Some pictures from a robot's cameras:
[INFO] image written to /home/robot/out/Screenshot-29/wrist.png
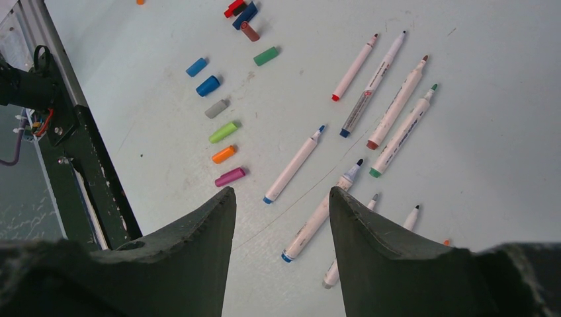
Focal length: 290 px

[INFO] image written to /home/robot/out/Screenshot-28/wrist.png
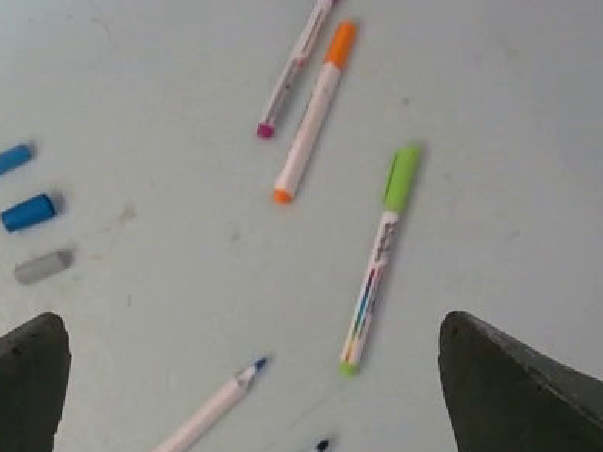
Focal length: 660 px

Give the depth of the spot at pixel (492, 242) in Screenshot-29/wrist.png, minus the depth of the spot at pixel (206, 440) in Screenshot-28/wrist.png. -130 millimeters.
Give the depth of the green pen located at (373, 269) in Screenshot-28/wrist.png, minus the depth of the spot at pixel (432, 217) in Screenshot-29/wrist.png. 119 millimeters.
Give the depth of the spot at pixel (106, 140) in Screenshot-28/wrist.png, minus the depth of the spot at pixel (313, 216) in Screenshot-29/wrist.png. 115 millimeters.
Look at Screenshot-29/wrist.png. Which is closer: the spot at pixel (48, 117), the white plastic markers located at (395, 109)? The white plastic markers located at (395, 109).
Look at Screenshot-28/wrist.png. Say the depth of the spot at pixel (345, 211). ~408 millimeters.
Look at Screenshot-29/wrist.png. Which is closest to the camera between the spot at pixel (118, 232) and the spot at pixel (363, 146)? The spot at pixel (363, 146).
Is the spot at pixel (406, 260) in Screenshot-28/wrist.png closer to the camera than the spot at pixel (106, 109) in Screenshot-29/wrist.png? Yep.
